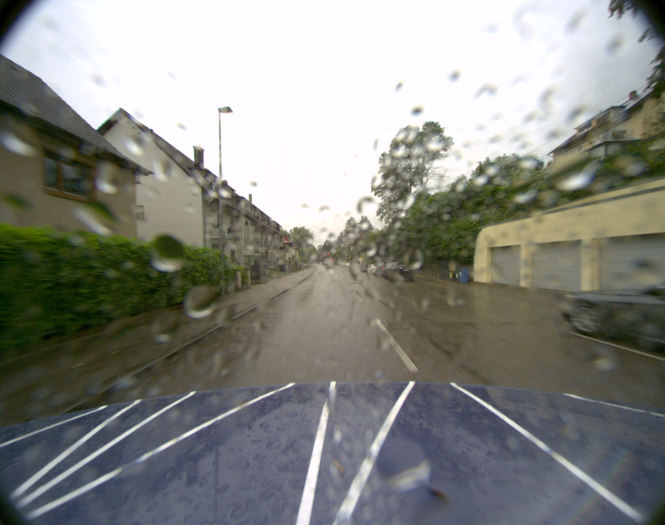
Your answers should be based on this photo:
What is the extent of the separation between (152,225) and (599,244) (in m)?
25.7

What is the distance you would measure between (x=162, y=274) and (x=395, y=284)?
44.5ft

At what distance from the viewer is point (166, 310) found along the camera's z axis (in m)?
7.50

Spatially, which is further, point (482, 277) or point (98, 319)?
point (482, 277)

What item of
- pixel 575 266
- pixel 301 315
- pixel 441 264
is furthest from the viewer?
pixel 441 264

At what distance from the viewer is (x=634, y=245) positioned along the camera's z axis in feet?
26.9

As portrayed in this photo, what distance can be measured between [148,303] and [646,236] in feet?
50.7

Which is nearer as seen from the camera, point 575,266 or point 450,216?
point 575,266

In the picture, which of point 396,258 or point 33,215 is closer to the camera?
point 33,215

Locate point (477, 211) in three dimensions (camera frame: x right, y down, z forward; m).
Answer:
(10.91, -4.10, 17.79)

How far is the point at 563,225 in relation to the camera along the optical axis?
10.2 metres

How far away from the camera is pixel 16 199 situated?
7261 mm

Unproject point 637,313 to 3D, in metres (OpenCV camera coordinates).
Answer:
(5.14, 0.82, 3.95)

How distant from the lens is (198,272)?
851cm

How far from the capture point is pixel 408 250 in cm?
2783

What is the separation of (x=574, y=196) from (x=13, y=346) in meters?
24.9

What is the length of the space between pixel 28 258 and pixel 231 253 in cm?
1951

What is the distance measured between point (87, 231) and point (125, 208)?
2.15 m

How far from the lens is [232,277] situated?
13.1 metres

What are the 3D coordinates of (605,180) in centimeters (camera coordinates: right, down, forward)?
(1739, -542, 1495)

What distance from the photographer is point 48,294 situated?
4.20 meters

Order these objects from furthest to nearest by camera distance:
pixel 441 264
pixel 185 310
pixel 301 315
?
pixel 441 264 → pixel 185 310 → pixel 301 315

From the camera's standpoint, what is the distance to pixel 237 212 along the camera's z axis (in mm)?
24413
